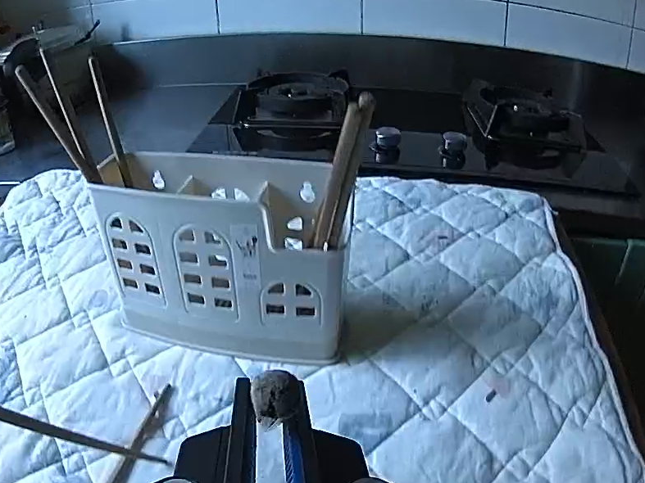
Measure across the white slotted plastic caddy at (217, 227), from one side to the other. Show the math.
True span ≈ 15.7 cm
Edge pixels: (209, 350), (223, 155)
Apparent span = √((223 - 209)² + (350 - 155)²) = 196 px
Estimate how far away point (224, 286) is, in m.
0.37
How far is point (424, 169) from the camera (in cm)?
72.7
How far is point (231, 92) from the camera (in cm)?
107.6
